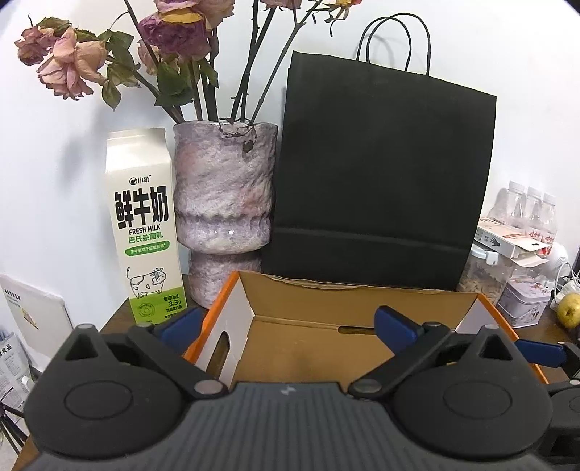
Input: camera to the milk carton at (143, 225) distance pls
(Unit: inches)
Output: 10 in
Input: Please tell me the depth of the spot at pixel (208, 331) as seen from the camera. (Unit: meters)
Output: 0.22 m
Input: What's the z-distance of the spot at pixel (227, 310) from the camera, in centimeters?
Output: 26 cm
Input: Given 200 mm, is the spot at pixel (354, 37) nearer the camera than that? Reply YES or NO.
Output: NO
